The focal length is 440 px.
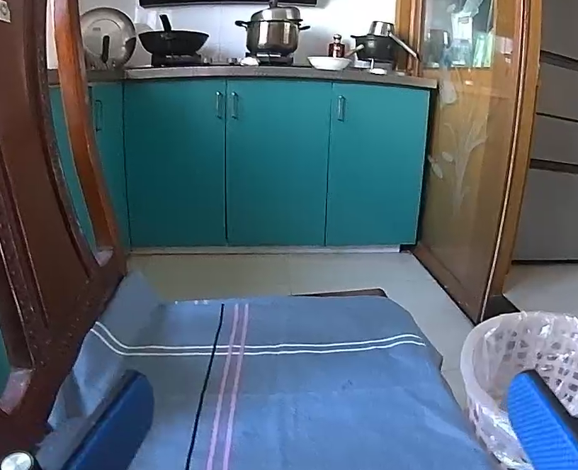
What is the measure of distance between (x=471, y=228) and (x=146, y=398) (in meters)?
1.500

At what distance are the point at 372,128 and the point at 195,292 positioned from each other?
0.948m

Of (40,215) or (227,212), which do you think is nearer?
(40,215)

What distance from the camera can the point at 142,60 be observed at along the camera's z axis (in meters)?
1.794

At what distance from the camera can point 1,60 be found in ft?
1.022

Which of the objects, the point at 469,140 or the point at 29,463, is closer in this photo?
the point at 29,463

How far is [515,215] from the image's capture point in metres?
1.246

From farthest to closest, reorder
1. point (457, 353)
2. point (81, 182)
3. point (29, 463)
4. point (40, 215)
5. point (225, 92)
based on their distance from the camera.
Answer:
point (225, 92) > point (457, 353) > point (81, 182) > point (40, 215) > point (29, 463)

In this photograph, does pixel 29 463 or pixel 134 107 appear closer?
pixel 29 463

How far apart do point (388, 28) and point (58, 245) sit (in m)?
1.951

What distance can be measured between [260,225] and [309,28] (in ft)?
3.310

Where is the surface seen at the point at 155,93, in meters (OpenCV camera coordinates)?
(-0.530, -0.553, 1.593)

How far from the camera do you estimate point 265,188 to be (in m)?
1.769

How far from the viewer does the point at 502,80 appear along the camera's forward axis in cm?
119.8

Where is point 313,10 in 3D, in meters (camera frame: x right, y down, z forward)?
(0.103, -1.144, 2.004)

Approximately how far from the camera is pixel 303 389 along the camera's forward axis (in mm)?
429

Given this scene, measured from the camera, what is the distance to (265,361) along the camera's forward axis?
47.5 cm

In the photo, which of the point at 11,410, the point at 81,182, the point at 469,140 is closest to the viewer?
the point at 11,410

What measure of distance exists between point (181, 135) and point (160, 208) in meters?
0.313

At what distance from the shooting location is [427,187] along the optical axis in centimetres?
181.5

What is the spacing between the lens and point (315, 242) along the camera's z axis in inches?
73.63

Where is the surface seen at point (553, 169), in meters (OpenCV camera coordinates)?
(1.168, -0.307, 1.662)

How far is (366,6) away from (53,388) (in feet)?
7.296
